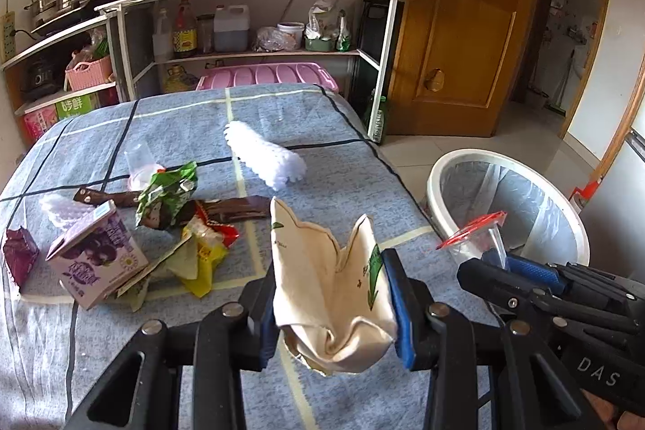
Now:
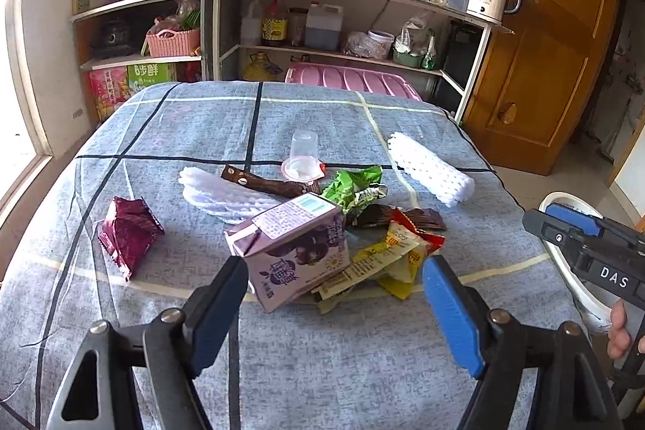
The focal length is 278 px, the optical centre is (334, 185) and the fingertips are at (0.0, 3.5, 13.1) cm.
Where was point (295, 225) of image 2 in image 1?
[80, 231]
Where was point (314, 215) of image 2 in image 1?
[94, 220]
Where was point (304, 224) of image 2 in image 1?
[84, 229]
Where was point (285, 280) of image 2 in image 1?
[89, 280]
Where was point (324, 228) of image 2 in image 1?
[102, 230]
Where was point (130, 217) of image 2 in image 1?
[12, 243]
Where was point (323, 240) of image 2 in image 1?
[107, 242]
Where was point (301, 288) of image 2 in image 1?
[107, 288]
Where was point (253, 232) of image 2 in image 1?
[60, 241]
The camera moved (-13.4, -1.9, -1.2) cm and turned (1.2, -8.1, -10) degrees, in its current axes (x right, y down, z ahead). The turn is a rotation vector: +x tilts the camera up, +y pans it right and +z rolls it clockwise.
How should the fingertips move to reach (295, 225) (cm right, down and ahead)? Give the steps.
Match in image 1: (80, 231)
Lens distortion: too large to triangulate
Depth by eye ≈ 16.2 cm
Right of the camera = (x - centre x) * depth / focal length = (295 - 334) * 16.2 / 278 = -2.3 cm
Down from the camera = (y - centre y) * depth / focal length = (225 - 185) * 16.2 / 278 = 2.3 cm
Offset = (right, down, depth) - fingertips = (-2.3, 2.3, 16.2) - (0.0, 3.5, 13.1) = (-2.3, -1.2, 3.1) cm
Between the fingers? no
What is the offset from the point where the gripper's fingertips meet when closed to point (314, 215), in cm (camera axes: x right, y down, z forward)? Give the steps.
Match in image 1: (94, 220)
Lens distortion: too large to triangulate
Depth by eye ≈ 16.9 cm
Right of the camera = (x - centre x) * depth / focal length = (314 - 334) * 16.9 / 278 = -1.2 cm
Down from the camera = (y - centre y) * depth / focal length = (215 - 185) * 16.9 / 278 = 1.8 cm
Offset = (right, down, depth) - fingertips = (-1.2, 1.8, 16.9) - (0.0, 3.5, 13.1) = (-1.2, -1.7, 3.8) cm
Between the fingers? no
